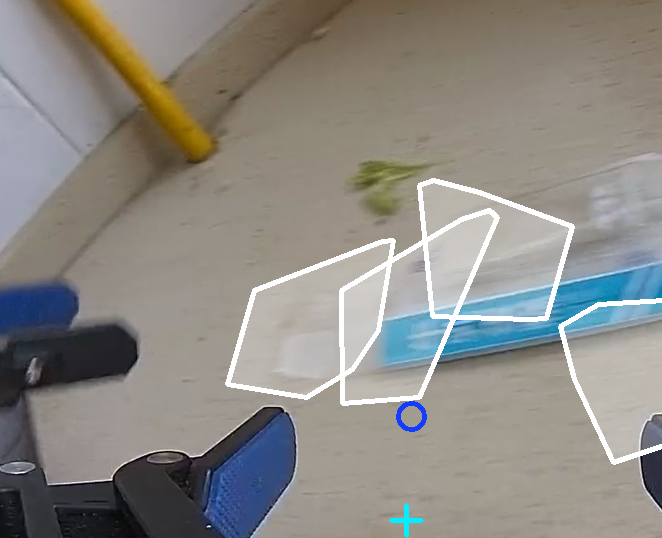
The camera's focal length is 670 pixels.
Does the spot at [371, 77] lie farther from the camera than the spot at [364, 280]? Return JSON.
{"result": true}
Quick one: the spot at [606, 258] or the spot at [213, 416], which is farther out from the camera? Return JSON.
{"result": "spot at [213, 416]"}
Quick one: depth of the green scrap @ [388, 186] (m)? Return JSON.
{"result_m": 0.318}
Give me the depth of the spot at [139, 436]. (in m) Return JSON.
{"result_m": 0.315}
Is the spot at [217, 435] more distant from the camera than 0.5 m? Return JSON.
{"result": false}
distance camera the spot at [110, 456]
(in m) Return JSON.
{"result_m": 0.320}
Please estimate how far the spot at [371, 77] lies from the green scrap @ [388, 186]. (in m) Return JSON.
{"result_m": 0.097}
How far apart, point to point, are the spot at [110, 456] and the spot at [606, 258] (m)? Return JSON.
{"result_m": 0.248}
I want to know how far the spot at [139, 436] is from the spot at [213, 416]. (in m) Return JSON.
{"result_m": 0.049}
